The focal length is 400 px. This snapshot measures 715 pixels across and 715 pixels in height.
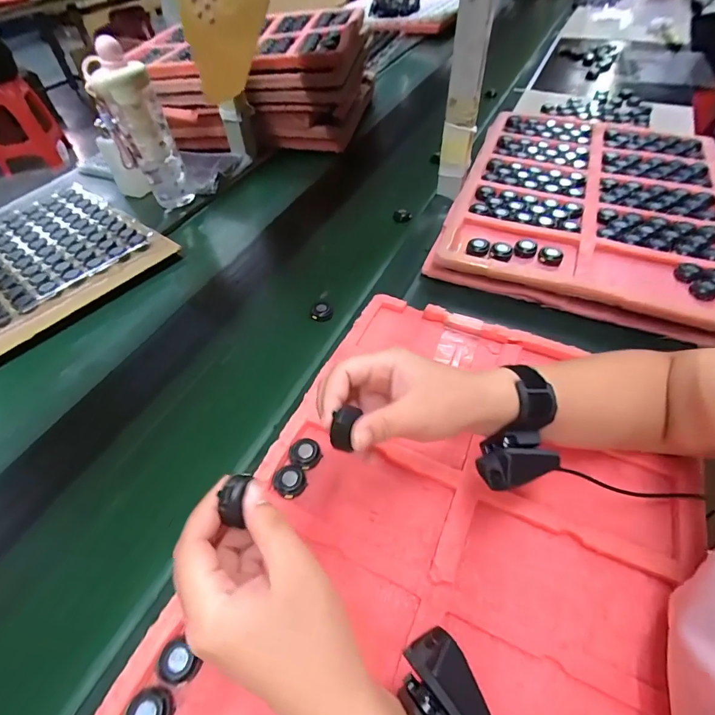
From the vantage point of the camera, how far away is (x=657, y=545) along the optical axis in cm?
34.0

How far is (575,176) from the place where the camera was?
0.684 meters

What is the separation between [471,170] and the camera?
708mm

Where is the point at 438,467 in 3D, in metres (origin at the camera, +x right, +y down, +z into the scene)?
(0.077, 0.105, 0.379)

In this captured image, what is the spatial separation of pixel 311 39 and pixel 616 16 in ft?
5.152

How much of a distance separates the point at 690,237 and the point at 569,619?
538mm

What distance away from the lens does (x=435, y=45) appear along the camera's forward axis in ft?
5.020

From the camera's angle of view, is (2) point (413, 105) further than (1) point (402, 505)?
Yes

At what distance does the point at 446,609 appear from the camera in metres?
0.314

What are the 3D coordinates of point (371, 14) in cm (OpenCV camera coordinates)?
(5.8, -149.1, 176.5)

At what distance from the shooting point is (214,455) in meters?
0.544

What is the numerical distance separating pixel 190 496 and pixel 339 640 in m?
0.378

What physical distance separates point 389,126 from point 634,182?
557 millimetres

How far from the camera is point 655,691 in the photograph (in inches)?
11.16

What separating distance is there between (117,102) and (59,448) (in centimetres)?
53.7

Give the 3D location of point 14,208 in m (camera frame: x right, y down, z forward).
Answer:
(-0.694, -0.300, 0.798)

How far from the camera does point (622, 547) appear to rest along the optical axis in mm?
336

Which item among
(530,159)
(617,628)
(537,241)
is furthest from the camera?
(530,159)

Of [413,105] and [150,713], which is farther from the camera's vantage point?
[413,105]

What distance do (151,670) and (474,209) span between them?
65.0 cm

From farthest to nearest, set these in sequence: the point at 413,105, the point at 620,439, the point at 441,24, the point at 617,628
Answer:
the point at 441,24, the point at 413,105, the point at 620,439, the point at 617,628

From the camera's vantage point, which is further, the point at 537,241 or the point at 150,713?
the point at 537,241

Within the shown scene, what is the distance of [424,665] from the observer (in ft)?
0.726
